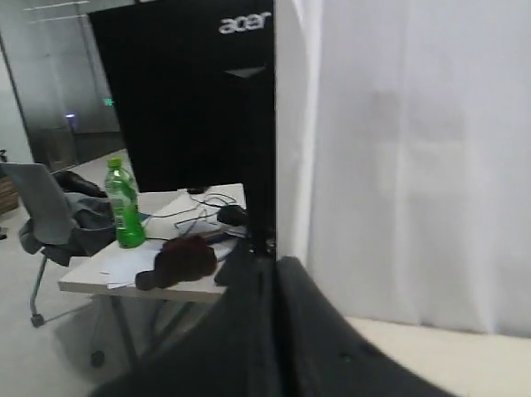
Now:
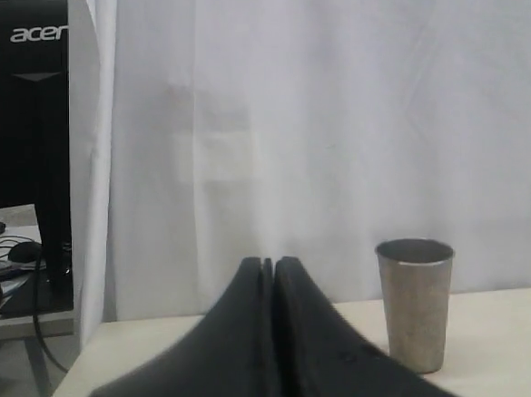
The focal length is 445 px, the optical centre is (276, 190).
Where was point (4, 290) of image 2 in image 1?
[218, 255]
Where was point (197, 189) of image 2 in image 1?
[399, 200]
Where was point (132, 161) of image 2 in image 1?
[333, 169]
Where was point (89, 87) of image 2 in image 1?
[296, 97]
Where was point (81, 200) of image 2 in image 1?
[285, 203]
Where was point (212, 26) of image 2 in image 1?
[431, 22]
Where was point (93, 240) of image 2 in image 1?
[295, 241]
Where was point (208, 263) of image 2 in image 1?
[405, 273]
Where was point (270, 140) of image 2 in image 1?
[490, 151]
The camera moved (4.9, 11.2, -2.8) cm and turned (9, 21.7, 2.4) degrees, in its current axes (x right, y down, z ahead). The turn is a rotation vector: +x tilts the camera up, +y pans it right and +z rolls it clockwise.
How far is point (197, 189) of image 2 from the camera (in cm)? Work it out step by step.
In image 1: (399, 200)
Lens distortion: small
Corrected for the turn = (399, 200) rotated by (-9, -21.7, -2.4) degrees = (229, 269)
Parallax in y = 269 - 189 = 80 px
Pixels from centre = 269 - 190 = 79 px
Depth = (focal length · move down - pixels from centre · move ahead) / parallax = (445 · 11.2 - 79 · (-2.8)) / 80 = (4984 - (-221.2)) / 80 = 5205.2 / 80 = 65.1 cm
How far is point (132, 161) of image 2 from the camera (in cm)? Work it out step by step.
In image 1: (333, 169)
Lens distortion: small
Corrected for the turn = (333, 169) rotated by (-9, -21.7, -2.4) degrees = (162, 242)
Parallax in y = 242 - 161 = 81 px
Pixels from centre = 242 - 190 = 52 px
Depth = (focal length · move down - pixels from centre · move ahead) / parallax = (445 · 11.2 - 52 · (-2.8)) / 81 = (4984 - (-145.6)) / 81 = 5129.6 / 81 = 63.3 cm
